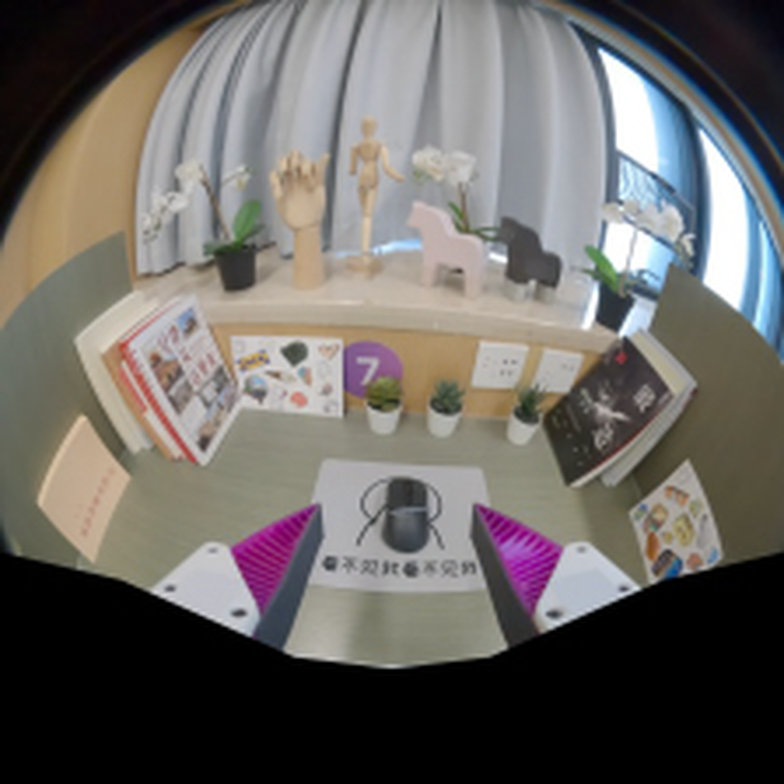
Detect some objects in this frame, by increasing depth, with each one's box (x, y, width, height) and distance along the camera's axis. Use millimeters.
- white printed mat: [308, 458, 182, 134], 346 mm
- black computer mouse: [382, 476, 48, 77], 353 mm
- red and white book: [119, 294, 119, 172], 373 mm
- wooden hand model: [270, 150, 59, 137], 379 mm
- black book: [542, 340, 130, 146], 396 mm
- wooden mannequin figure: [350, 116, 52, 157], 413 mm
- white potted orchid: [413, 147, 84, 95], 426 mm
- white potted orchid: [144, 161, 118, 129], 443 mm
- black horse figurine: [497, 217, 67, 70], 448 mm
- pink horse figurine: [406, 200, 80, 98], 455 mm
- small potted succulent: [368, 378, 34, 56], 481 mm
- small potted succulent: [427, 382, 39, 56], 486 mm
- small potted succulent: [508, 385, 38, 59], 505 mm
- white sticker sheet: [231, 336, 112, 80], 511 mm

